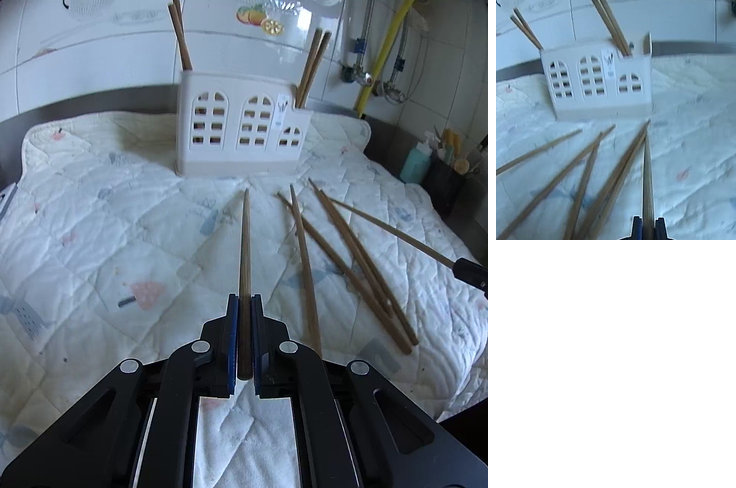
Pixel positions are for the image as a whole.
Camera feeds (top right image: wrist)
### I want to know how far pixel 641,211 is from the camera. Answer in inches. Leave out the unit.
7.5

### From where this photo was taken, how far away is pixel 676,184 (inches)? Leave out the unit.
8.5

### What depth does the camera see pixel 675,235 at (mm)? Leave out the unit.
158

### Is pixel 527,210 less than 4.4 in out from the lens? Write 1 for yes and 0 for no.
0

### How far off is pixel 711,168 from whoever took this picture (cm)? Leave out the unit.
22.8

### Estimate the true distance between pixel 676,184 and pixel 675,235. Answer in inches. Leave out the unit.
2.6

